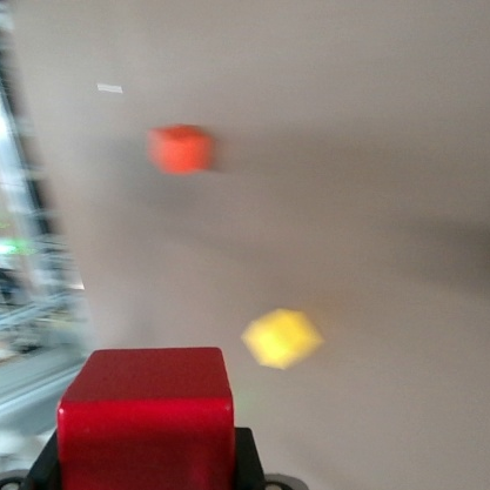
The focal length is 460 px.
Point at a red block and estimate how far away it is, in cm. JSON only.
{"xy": [146, 414], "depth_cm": 12.4}
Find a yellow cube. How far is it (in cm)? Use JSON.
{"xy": [280, 337], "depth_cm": 56.8}
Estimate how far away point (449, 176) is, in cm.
35.9
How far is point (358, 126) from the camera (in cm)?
41.2
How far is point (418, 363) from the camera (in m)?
0.45
